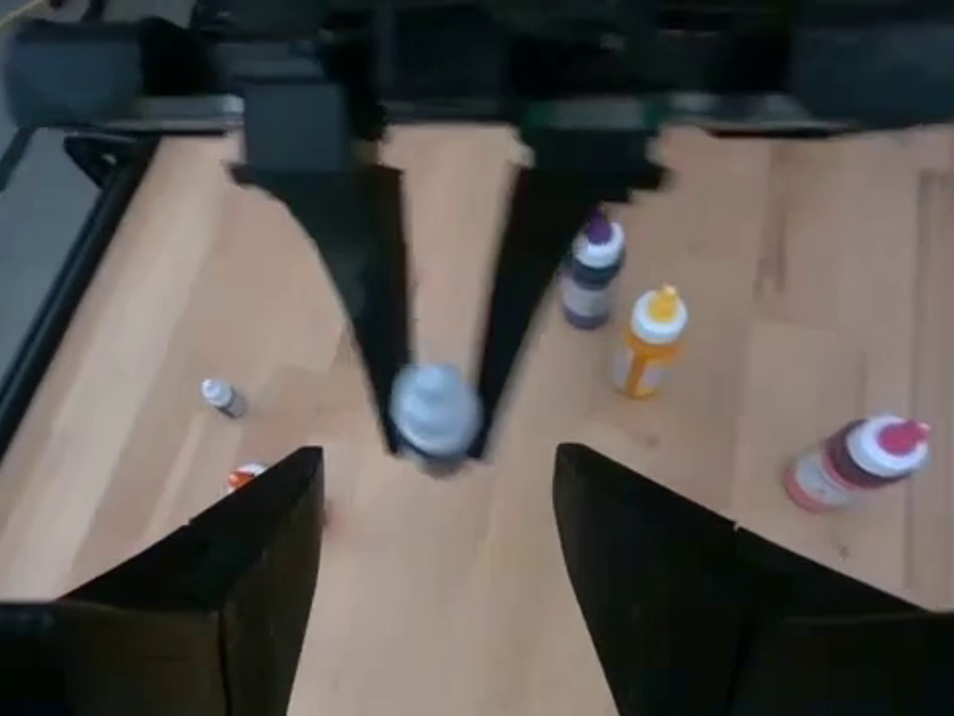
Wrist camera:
Width across the cap at (656, 307), please. [meters]
~0.027 m
